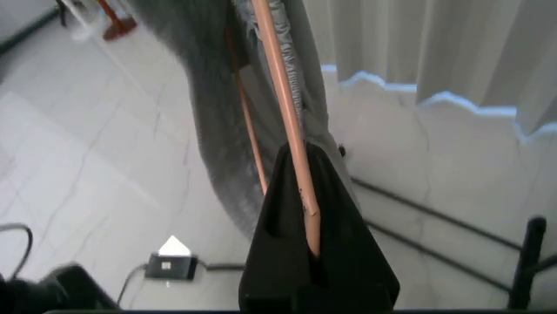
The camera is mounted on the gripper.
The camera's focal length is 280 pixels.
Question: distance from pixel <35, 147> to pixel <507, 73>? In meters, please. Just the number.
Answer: 2.68

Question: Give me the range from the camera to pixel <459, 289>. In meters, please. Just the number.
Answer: 0.87

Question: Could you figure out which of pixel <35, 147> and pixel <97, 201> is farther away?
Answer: pixel <35, 147>

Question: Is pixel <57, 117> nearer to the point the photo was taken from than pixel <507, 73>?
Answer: nope

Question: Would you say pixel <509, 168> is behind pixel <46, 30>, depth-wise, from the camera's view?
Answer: nope

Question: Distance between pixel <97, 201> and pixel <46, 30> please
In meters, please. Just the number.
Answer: 2.99

